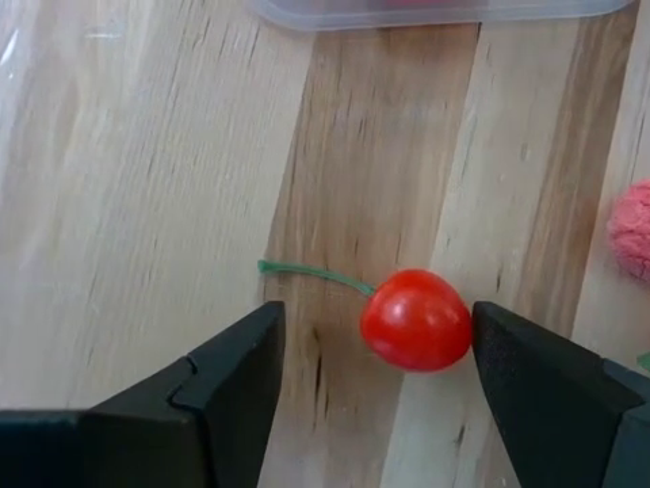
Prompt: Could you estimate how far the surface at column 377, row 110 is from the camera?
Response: About 117 millimeters from the camera.

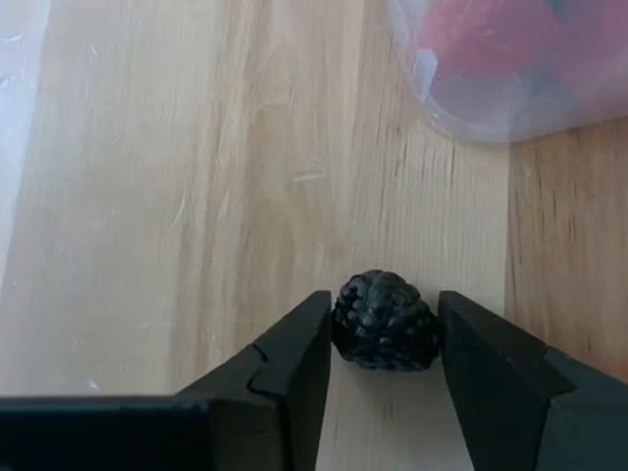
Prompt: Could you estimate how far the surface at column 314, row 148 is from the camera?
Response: About 116 millimeters from the camera.

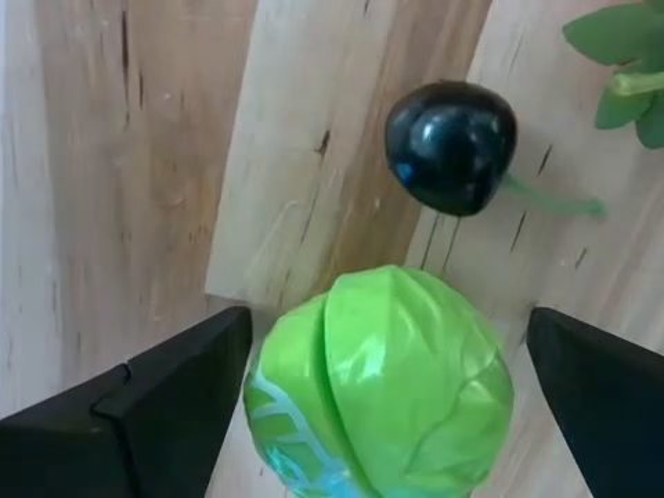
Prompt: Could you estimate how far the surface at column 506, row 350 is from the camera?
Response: About 112 millimeters from the camera.

